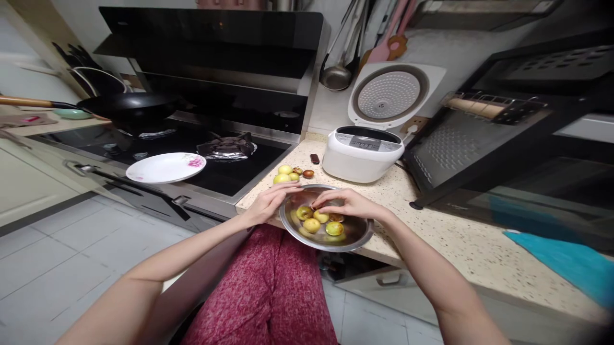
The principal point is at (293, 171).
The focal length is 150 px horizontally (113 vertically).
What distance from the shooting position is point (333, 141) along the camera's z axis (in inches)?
17.13

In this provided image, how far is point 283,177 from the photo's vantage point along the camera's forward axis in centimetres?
43.5

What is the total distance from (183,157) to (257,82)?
1.797 feet

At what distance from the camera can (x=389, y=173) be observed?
59.4 cm

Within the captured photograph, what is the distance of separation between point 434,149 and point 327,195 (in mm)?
459

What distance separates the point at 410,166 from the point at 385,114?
0.943 ft

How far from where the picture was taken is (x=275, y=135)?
873mm

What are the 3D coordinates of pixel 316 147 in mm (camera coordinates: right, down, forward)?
(111, -156, 730)

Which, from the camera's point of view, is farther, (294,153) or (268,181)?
(294,153)

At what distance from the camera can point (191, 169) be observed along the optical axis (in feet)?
1.575

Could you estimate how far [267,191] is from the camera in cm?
33.9

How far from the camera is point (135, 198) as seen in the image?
109.4cm

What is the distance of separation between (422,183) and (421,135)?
0.293 metres

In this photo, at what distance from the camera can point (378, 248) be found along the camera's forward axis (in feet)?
1.052

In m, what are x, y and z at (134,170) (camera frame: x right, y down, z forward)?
(-0.450, -0.005, 0.424)

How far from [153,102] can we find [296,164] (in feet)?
2.347

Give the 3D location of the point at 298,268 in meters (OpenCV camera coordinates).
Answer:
(0.013, 0.375, 0.439)

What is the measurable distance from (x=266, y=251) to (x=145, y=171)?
0.472 m

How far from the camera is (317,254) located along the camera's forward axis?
0.777 m
